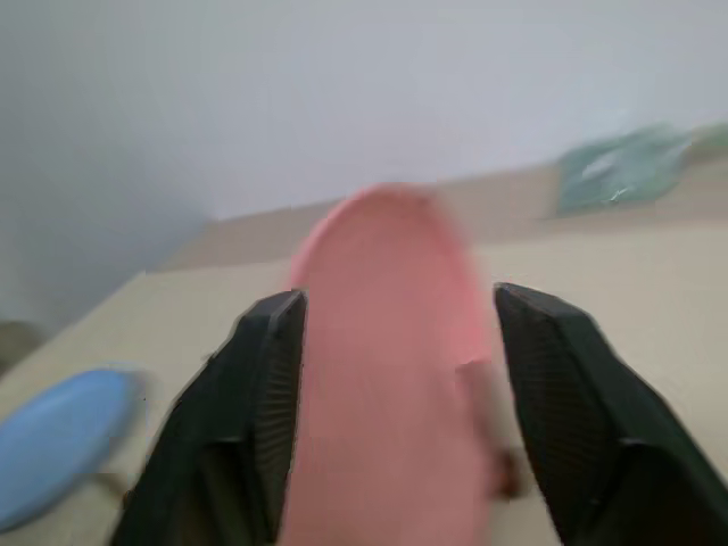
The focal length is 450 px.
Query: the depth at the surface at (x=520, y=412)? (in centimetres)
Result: 8.6 centimetres.
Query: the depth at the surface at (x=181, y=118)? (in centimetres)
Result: 81.9 centimetres.
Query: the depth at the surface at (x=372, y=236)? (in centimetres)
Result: 19.4 centimetres.
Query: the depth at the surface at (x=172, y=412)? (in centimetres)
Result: 6.4 centimetres.
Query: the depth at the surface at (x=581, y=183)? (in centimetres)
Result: 51.1 centimetres.
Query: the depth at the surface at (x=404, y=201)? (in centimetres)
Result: 21.2 centimetres.
